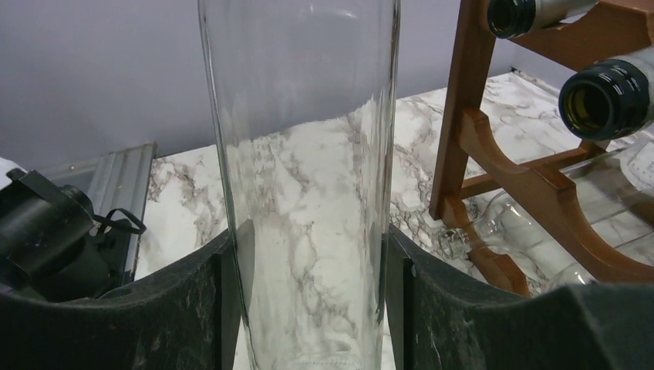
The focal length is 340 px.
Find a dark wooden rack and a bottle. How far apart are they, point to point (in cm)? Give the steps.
Dark wooden rack: pixel (611, 32), depth ≈ 16.3 cm
Bottle: pixel (607, 92), depth ≈ 11.4 cm
Difference across the image ≈ 6.1 cm
Depth difference = 16.3 − 11.4 = 4.9 cm
Distance = √(difference across the image² + depth difference²) = √(6.1² + 4.9²) = 7.8 cm
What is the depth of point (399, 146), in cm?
52.5
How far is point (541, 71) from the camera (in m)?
0.654
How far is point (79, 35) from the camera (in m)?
0.465
